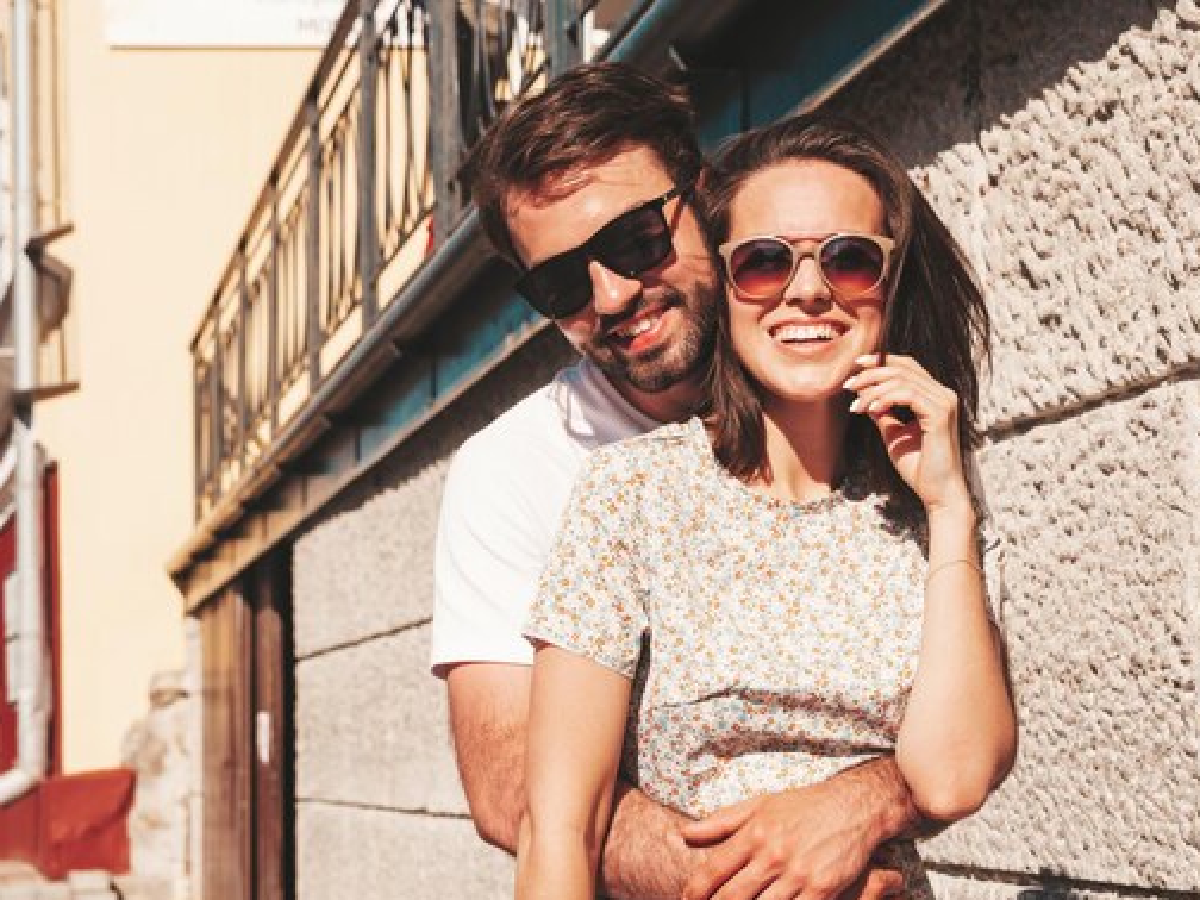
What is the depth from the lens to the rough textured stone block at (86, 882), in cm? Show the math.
Edge pixels: (66, 881), (112, 880)
Actual span parallel to the image plane ~ 30.9 cm
Span in pixels = sqrt((112 - 66)**2 + (881 - 880)**2) = 46 px
Focal length ~ 2290 px
Depth = focal length * actual span / span in pixels = 2290 * 30.9 / 46 = 1538.3 cm
